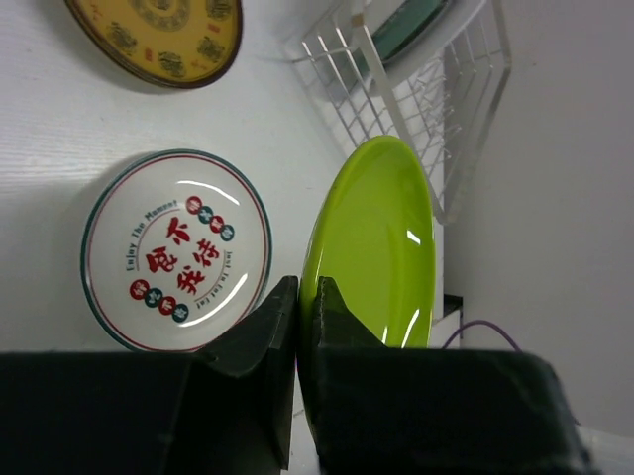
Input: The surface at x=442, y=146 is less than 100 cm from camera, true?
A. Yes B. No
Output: A. Yes
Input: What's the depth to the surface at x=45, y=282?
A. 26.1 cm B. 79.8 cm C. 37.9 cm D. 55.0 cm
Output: A. 26.1 cm
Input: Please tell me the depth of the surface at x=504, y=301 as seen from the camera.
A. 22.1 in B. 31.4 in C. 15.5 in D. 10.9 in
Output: B. 31.4 in
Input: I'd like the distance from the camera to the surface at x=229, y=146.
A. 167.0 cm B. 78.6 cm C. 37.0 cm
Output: C. 37.0 cm
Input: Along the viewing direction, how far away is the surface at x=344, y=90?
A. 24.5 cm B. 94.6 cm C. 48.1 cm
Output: C. 48.1 cm
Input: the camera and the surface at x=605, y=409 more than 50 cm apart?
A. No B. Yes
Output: B. Yes
